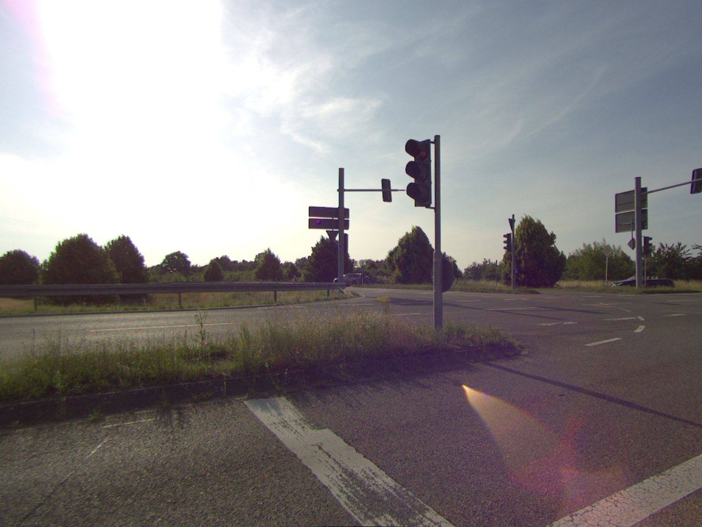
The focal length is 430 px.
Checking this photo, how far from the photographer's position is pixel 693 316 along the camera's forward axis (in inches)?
507

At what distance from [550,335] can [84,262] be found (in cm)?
4001

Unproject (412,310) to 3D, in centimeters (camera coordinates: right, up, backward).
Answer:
(197, -144, -1380)

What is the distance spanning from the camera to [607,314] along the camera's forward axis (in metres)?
13.1

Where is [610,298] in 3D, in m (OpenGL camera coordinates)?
(11.81, -1.53, -19.34)

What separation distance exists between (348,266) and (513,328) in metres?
56.4

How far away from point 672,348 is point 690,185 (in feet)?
76.9

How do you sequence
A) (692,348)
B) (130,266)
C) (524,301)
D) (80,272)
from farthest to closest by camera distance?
(130,266)
(80,272)
(524,301)
(692,348)

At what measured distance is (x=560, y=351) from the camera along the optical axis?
24.2 feet

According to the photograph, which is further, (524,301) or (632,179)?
(632,179)

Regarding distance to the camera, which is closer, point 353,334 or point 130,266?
point 353,334

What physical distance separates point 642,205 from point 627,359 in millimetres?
26372

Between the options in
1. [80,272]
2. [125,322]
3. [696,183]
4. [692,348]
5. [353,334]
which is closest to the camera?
[353,334]

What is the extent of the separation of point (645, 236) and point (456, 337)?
26.9m

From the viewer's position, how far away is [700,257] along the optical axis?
65.3 m

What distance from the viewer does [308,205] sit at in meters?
25.9

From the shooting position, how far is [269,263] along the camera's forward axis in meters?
75.7

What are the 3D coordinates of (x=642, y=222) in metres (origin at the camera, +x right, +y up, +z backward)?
(19.25, 2.57, -28.06)

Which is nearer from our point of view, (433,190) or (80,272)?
(433,190)

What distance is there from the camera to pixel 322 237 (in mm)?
66700

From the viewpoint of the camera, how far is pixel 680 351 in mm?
7412

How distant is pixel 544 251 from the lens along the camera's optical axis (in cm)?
4440

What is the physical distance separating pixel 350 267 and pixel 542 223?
29.5m
